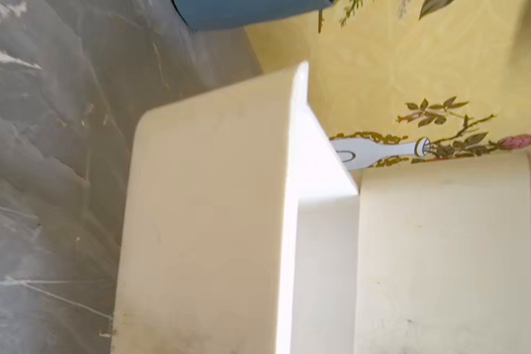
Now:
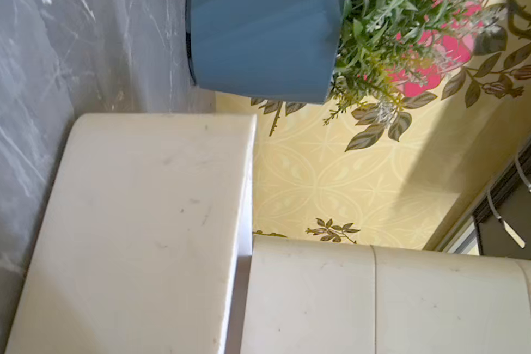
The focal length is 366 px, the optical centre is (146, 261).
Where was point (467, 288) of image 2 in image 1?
[462, 201]
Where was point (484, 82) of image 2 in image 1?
out of view
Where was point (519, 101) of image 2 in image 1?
out of view
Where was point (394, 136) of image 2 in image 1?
out of view
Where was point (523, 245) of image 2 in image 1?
out of view
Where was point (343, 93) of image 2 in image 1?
out of view
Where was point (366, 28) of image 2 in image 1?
out of view
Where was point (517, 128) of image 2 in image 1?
out of view
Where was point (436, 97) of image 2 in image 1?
out of view
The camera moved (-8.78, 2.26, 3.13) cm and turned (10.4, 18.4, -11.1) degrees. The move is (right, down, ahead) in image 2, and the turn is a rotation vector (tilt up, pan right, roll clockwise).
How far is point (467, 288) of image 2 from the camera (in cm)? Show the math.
In image 1: (462, 201)
Lens distortion: small
Without the rotation = (462, 201) rotated by (-10.4, -18.4, 11.1) degrees = (296, 313)
Parallax in x = 296 - 467 = -171 px
Pixels from centre = 296 - 146 = 150 px
Depth = (focal length * move right - pixels from centre * move ahead) / parallax = (366 * (-8.78) - 150 * 3.13) / (-171) = (-3213.48 - 469.5) / (-171) = -3682.98 / (-171) = 21.5 cm
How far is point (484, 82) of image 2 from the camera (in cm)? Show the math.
In image 1: out of view, so can't triangulate
Depth: about 42.1 cm
